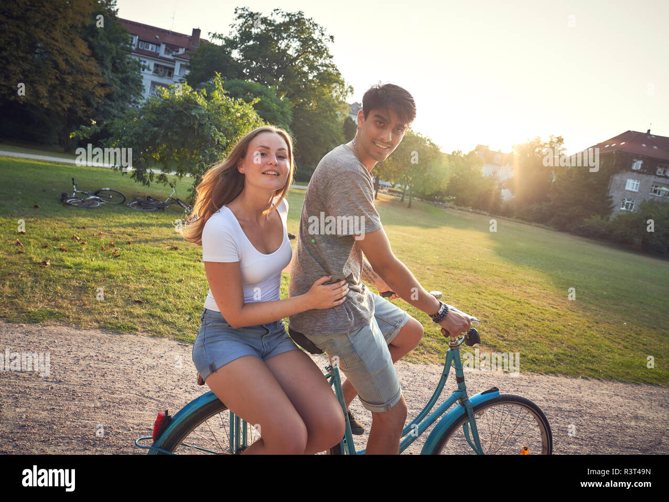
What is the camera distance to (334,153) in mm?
2139

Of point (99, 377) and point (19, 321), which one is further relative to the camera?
point (19, 321)

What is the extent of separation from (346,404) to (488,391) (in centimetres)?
89

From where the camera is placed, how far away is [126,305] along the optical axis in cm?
590

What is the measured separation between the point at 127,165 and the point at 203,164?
287 centimetres

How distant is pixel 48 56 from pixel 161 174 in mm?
22866

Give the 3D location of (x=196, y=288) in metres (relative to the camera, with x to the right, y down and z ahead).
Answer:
(-2.35, 0.64, 7.19)

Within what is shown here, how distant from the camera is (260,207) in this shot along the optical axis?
98.6 inches

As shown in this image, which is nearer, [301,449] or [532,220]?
[301,449]

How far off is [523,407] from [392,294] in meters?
1.11

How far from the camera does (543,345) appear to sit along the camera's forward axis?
23.6ft

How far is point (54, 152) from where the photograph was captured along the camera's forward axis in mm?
31980

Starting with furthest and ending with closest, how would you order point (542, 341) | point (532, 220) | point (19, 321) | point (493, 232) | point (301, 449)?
point (532, 220) > point (493, 232) > point (542, 341) > point (19, 321) > point (301, 449)

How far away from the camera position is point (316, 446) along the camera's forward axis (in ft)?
6.85

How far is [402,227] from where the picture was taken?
75.9ft

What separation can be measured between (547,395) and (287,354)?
431 centimetres

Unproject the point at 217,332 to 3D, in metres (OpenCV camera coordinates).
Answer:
(-0.60, 0.42, 2.16)

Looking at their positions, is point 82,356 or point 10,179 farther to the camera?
point 10,179

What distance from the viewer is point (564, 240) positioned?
115 ft

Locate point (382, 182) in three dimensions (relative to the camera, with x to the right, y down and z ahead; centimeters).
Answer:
(773, -1107, 6777)

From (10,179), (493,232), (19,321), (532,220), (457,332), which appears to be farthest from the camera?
(532,220)

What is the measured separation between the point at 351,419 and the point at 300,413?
0.84 meters

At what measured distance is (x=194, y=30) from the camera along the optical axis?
67.9 meters
